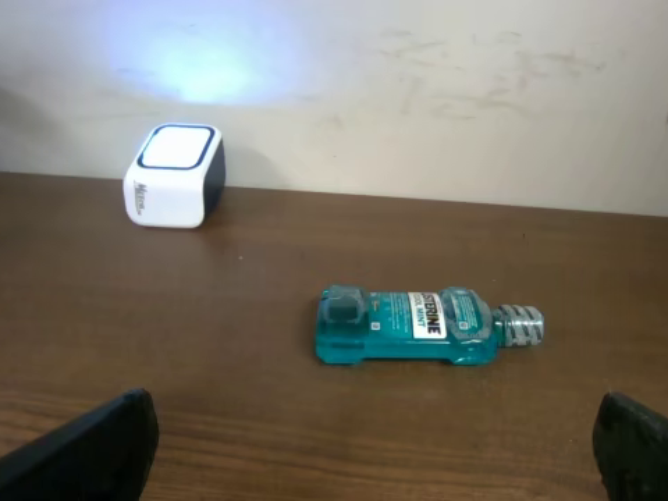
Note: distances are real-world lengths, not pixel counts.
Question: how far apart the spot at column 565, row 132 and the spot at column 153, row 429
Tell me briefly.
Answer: roughly 59.0 centimetres

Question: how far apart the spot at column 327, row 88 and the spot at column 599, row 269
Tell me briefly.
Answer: roughly 38.4 centimetres

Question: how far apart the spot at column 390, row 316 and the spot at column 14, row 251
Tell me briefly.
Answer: roughly 40.6 centimetres

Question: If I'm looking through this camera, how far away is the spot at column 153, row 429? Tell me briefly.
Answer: Roughly 9.9 centimetres.

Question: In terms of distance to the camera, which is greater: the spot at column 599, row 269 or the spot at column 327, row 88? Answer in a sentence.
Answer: The spot at column 327, row 88 is deeper.

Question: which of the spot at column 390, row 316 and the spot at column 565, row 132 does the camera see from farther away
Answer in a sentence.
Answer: That would be the spot at column 565, row 132.

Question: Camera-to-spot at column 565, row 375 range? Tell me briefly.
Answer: Estimated at 32.9 centimetres.

